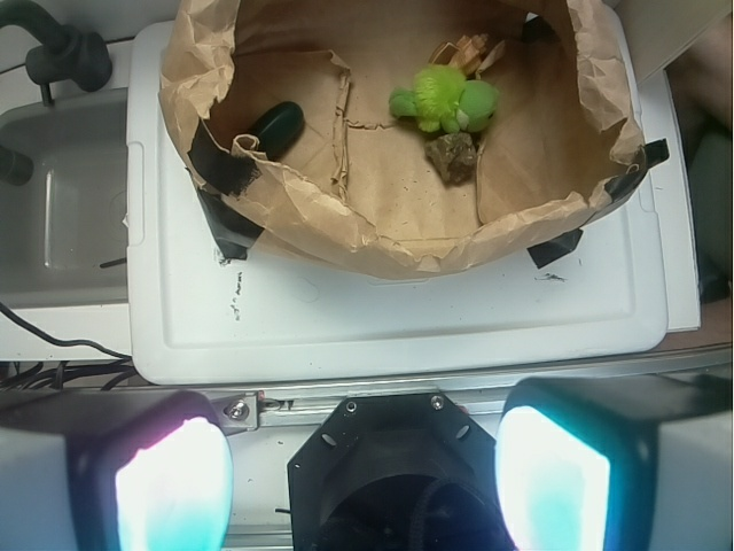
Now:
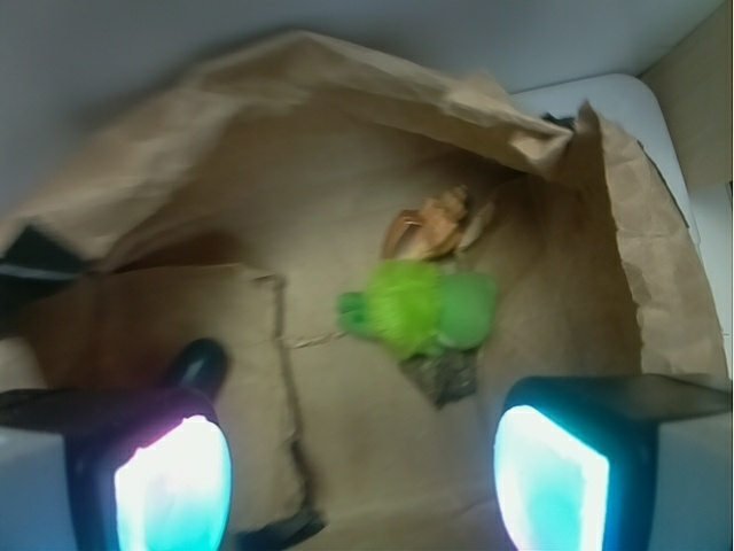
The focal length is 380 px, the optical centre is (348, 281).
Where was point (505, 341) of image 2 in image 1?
[499, 149]
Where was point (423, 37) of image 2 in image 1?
out of view
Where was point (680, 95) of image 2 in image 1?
[635, 17]
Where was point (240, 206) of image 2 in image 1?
[334, 26]
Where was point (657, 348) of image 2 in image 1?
[585, 50]
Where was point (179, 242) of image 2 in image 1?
[285, 44]
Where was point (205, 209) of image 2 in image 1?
[310, 22]
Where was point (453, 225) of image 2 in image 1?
[477, 52]
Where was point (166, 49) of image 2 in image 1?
out of view
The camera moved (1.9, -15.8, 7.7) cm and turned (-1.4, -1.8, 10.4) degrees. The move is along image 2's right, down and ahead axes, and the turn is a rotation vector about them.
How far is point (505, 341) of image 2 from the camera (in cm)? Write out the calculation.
Match in image 1: (499, 149)
Lens distortion: small
With the camera's turn undone = (499, 149) rotated by (1.4, 1.8, -10.4) degrees = (487, 110)
Parallax in y = 110 - 341 = -231 px
Pixels from centre = 110 - 281 = -171 px
Depth = (focal length * move down - pixels from centre * move ahead) / parallax = (380 * (-15.8) - (-171) * 7.7) / (-231) = (-6004 - (-1316.7)) / (-231) = -4687.3 / (-231) = 20.3 cm
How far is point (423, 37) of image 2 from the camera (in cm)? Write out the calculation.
Match in image 1: out of view, so can't triangulate
Estimated depth: about 14.2 cm
